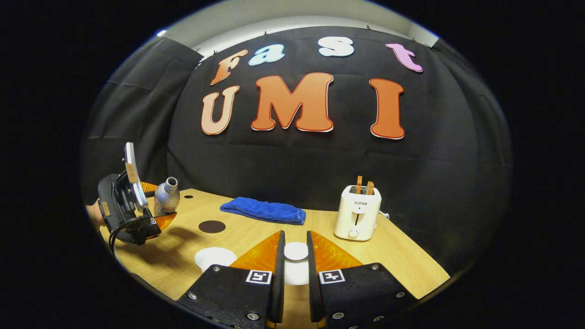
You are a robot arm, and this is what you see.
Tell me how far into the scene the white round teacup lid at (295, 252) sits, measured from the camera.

approx. 10.8 cm

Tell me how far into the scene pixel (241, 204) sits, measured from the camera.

approx. 59.1 cm

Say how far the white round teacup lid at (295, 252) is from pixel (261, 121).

approx. 61.3 cm

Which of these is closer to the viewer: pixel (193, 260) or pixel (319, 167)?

pixel (193, 260)

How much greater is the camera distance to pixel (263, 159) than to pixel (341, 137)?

approx. 11.8 cm

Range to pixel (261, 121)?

approx. 61.0 cm

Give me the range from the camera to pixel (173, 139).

approx. 80.8 cm

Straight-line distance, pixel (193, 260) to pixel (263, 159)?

approx. 52.1 cm

